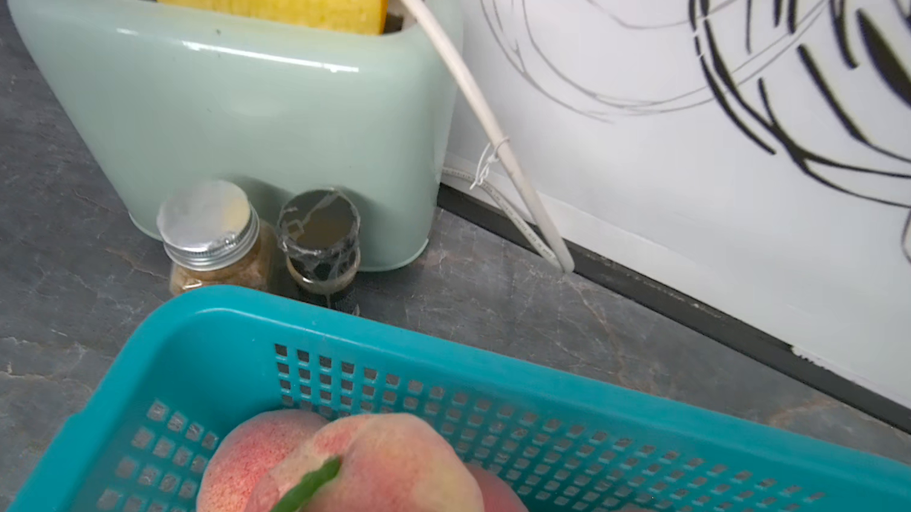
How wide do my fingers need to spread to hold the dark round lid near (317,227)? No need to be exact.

about 4 centimeters

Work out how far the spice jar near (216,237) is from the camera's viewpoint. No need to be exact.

about 18 centimeters

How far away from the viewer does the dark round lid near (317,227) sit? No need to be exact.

about 20 centimeters

